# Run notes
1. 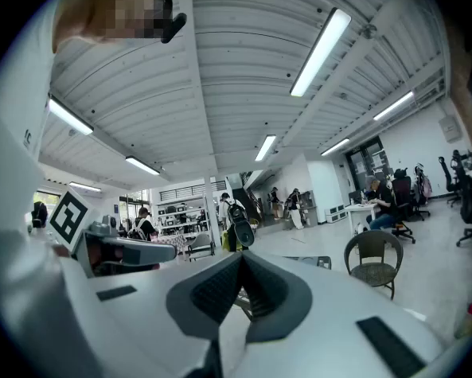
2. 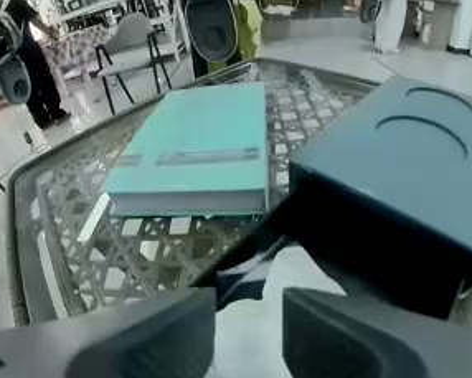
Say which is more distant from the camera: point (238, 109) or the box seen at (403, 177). Point (238, 109)
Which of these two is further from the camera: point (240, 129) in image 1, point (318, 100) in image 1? Point (240, 129) in image 1
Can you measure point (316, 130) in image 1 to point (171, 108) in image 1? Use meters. About 3.52 meters
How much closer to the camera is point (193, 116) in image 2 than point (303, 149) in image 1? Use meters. 3.69 meters
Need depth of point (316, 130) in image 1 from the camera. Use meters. About 2.80 meters
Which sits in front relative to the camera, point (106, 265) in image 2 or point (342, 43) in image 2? Point (106, 265) in image 2
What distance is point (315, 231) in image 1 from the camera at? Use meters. About 3.11 meters
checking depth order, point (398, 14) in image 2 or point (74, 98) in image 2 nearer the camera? Point (398, 14) in image 2
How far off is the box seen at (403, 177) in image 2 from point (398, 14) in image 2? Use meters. About 3.36 meters
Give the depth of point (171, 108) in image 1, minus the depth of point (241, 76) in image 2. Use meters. 1.08 meters
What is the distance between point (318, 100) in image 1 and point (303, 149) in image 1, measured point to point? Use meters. About 2.61 meters
